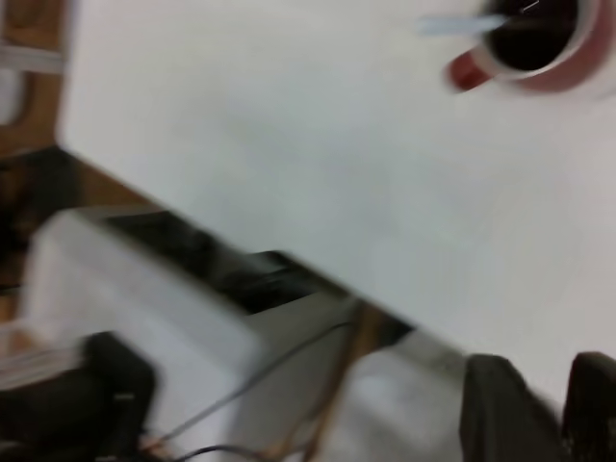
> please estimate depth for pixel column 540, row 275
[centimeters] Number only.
50.0
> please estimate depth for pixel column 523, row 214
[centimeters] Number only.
50.4
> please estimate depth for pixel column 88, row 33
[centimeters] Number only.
84.3
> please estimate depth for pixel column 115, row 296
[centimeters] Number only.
98.7
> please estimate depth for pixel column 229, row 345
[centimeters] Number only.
86.0
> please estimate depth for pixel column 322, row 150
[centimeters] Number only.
62.0
